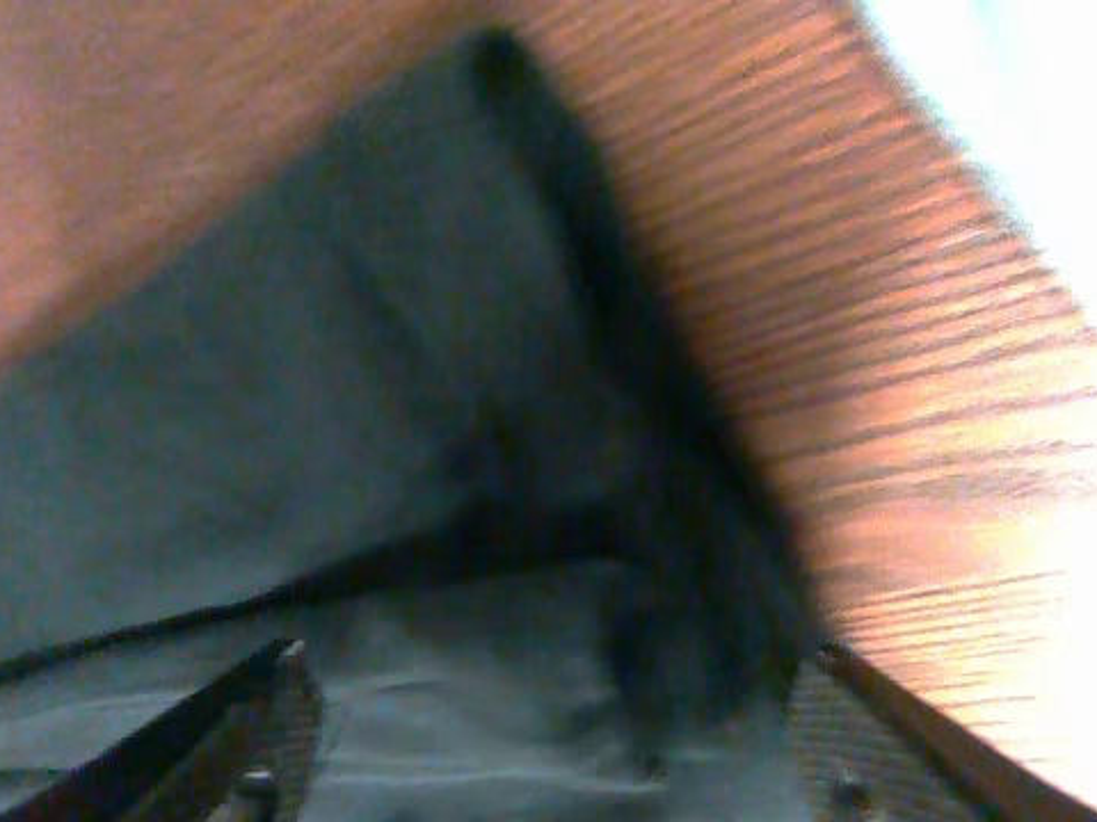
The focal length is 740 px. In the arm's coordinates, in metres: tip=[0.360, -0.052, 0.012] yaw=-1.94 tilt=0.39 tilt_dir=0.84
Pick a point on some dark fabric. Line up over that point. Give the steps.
Dark fabric: pixel (380, 423)
Where the gripper would land: (596, 608)
Offset right in the picture ≈ -0.036 m
Offset up in the picture ≈ 0.025 m
Picture right, in the arm's axes = (cos(yaw), sin(yaw)) = (cos(-1.94), sin(-1.94)) = (-0.361, -0.933)
Picture up, in the arm's axes = (-sin(yaw), cos(yaw)) = (0.933, -0.361)
Move = offset right × picture right + offset up × picture up = -0.036 × (-0.361, -0.933) + 0.025 × (0.933, -0.361) = (0.036, 0.025) m
New position = tip + move = (0.360, -0.052) + (0.036, 0.025) = (0.396, -0.027) m
Length of the move = √(0.036² + 0.025²) = 0.044 m
Lined up to begin with (within 0.02 m)? 0.044 ≥ 0.02, so no
